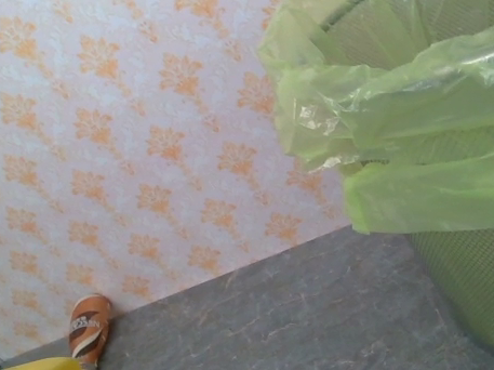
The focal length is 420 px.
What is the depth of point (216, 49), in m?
0.474
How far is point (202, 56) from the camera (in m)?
0.480
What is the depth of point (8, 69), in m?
0.503
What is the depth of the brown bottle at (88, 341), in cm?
63.6
